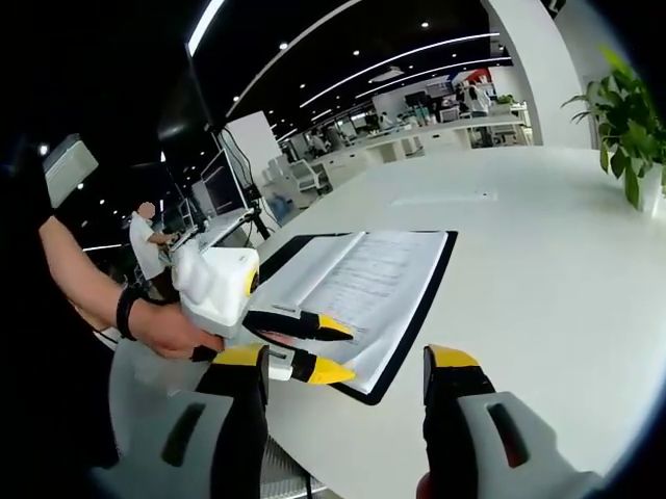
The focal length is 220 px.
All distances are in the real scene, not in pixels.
[request] Next, the distance between point (310,292) and point (442,307).
[reply] approx 21.8 cm
[request] Report the depth value at point (310,292).
[reply] Point (310,292) sits about 37.2 cm away.
[request] I want to know how far point (336,193) is from point (330,278).
[reply] Approximately 65.0 cm.
[request] Out of point (482,125) and point (374,67), which one is the farther away?
[reply] The farther one is point (374,67).
